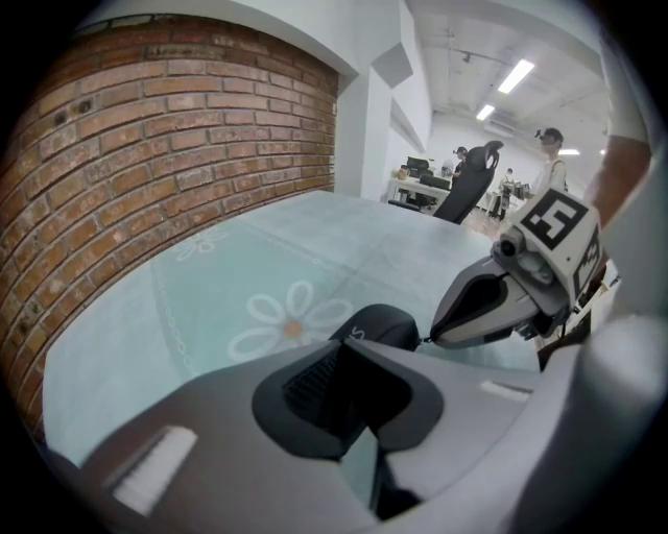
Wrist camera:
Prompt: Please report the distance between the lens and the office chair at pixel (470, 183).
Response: 60.0 centimetres.

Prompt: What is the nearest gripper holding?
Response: Apparently nothing

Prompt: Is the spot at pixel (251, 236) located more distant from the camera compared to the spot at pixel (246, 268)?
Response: Yes.

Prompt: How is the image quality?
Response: The image is bright but a bit soft, with fisheye distortion and dark corners.

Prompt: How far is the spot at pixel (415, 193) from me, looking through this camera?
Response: 210.3 centimetres.

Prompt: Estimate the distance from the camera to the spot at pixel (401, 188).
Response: 141.5 centimetres.

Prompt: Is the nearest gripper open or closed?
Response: The nearest gripper's jaws look partly open.

